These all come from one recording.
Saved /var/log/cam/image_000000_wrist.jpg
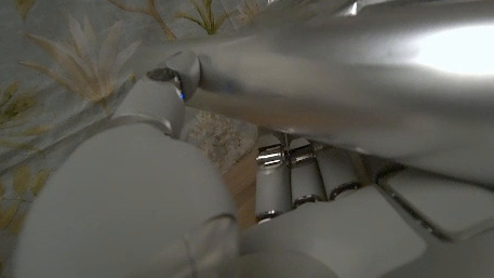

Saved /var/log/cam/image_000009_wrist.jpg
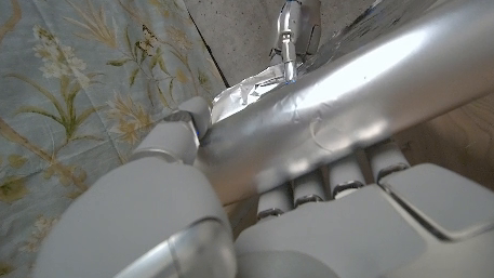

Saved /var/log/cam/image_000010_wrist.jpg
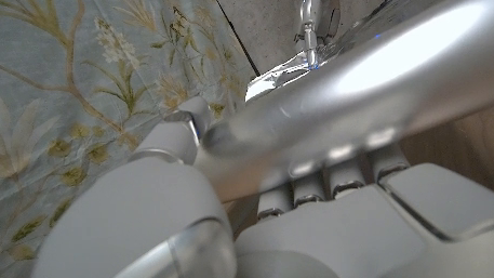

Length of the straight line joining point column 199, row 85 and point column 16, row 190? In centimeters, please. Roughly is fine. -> 42 centimeters
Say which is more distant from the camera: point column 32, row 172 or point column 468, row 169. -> point column 32, row 172
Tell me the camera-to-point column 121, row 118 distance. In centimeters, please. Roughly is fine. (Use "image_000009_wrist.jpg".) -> 53 centimeters
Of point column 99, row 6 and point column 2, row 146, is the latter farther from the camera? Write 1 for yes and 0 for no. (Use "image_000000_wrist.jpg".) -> 0
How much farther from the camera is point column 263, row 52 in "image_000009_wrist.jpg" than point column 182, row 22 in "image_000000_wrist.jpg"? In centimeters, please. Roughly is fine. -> 43 centimeters
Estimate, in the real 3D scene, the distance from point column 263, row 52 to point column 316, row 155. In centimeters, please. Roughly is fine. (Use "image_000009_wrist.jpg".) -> 82 centimeters
